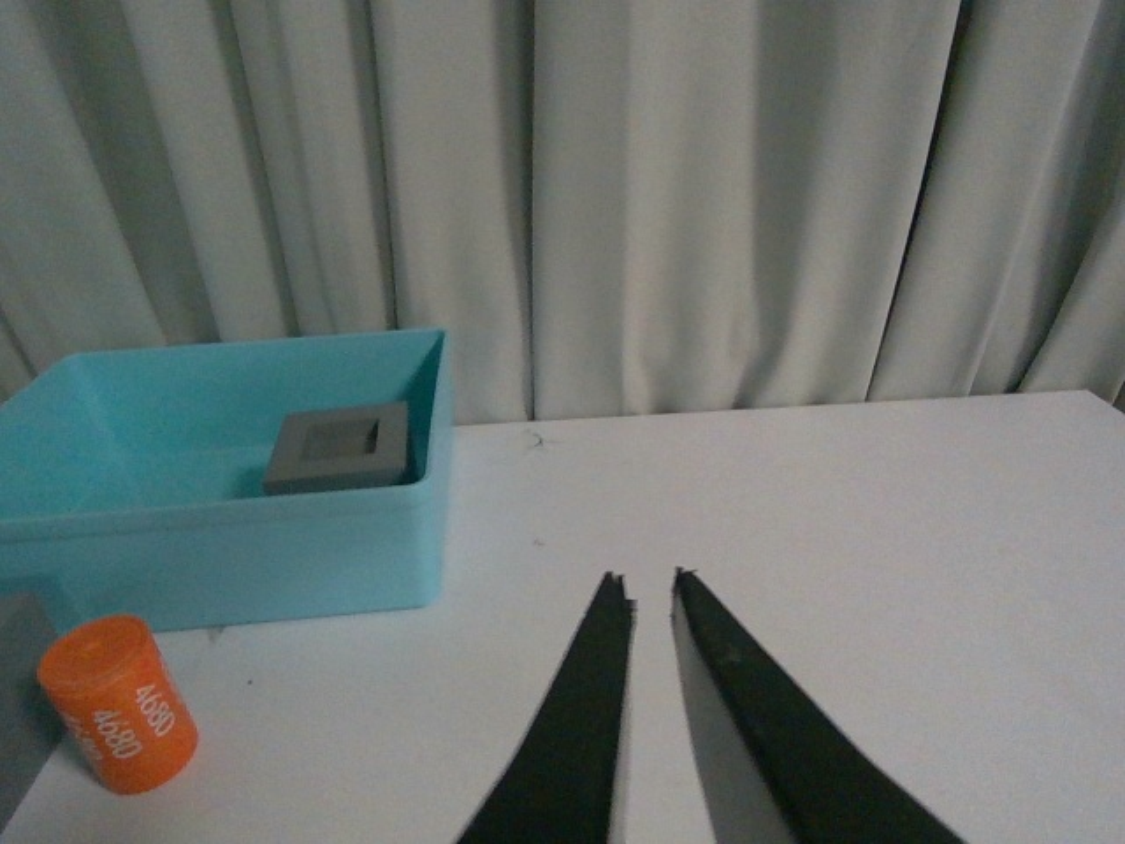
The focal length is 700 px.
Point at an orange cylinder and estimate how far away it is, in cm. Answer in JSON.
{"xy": [102, 676], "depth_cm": 31.7}
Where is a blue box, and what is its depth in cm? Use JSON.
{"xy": [159, 482], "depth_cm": 58.3}
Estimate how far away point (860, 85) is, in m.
0.499
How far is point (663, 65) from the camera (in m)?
0.495
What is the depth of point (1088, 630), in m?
0.427
